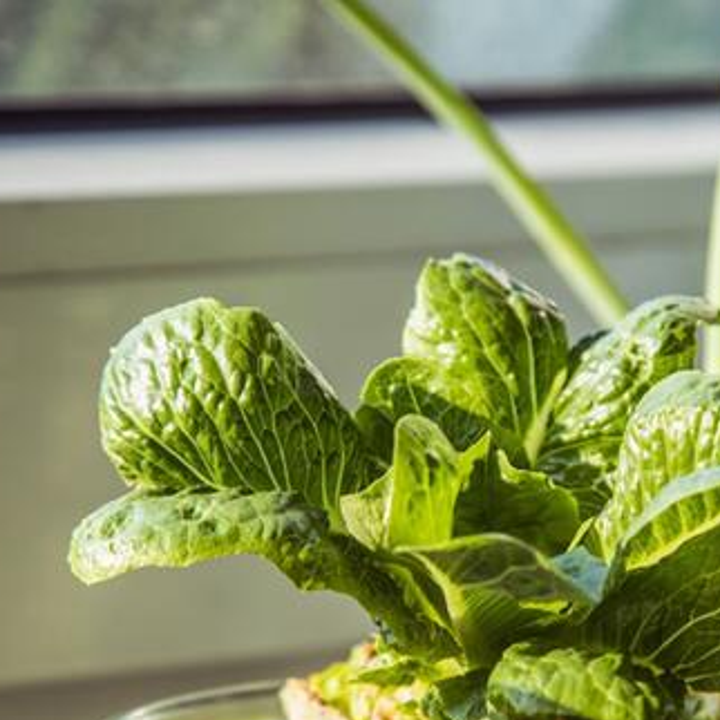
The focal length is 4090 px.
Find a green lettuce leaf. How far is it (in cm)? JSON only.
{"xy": [251, 535], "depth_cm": 52.3}
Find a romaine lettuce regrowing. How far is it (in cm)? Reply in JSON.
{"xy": [488, 620], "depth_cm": 53.6}
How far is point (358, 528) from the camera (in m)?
0.537
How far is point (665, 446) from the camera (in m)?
0.538
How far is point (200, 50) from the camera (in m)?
0.798
